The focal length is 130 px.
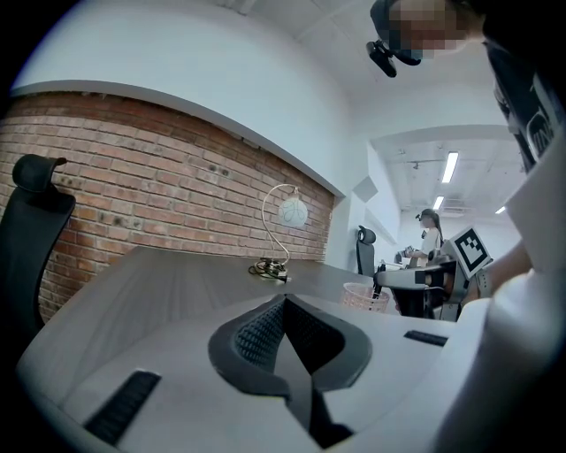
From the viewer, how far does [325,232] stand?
50.23 inches

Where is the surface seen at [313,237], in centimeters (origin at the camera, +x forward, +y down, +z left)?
(115.6, 9.7, -27.4)

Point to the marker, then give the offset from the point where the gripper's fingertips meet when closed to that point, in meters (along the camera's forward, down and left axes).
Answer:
[378,281], offset (0.069, 0.036, -0.146)

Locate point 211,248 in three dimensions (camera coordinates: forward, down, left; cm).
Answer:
(64.3, 11.3, 36.7)

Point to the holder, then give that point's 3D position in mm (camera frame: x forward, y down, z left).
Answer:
(363, 297), at (184, 116, -131)

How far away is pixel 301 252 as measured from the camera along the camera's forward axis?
106.5 cm

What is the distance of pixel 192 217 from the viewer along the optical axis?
1.895ft

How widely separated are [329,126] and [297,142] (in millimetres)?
556

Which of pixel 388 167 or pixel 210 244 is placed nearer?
pixel 210 244

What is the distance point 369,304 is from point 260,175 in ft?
2.678

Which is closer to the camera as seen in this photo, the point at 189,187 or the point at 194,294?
the point at 194,294

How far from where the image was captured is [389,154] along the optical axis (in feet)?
7.409

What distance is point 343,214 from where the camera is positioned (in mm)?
1226

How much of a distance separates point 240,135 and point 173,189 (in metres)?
0.454

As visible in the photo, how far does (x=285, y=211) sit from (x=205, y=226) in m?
0.412

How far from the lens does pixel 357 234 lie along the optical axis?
129.0 cm

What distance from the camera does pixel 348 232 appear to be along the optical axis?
1.165 m

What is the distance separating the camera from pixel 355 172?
1167 millimetres

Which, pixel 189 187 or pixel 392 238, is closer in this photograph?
pixel 189 187
